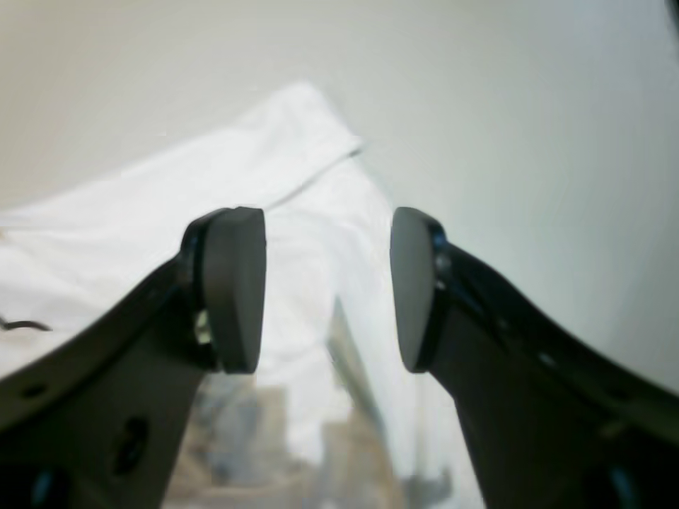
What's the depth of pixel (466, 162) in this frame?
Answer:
Maybe 29.0 cm.
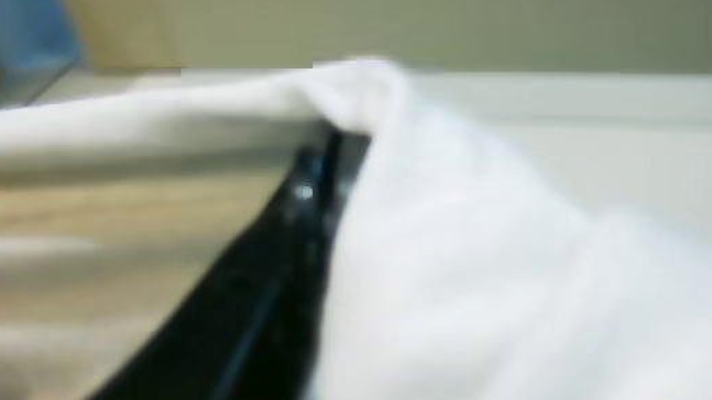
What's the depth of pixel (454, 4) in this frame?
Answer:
Maybe 56.1 cm.
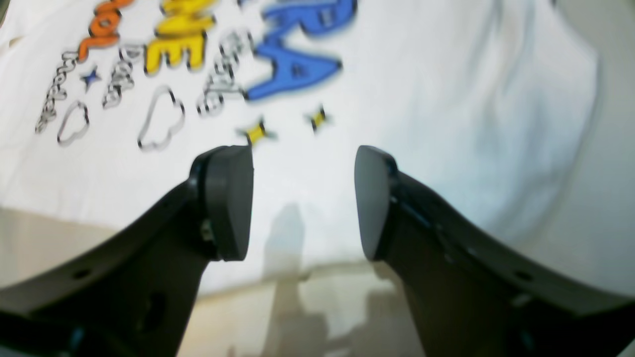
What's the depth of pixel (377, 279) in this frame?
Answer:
Maybe 16.8 cm.
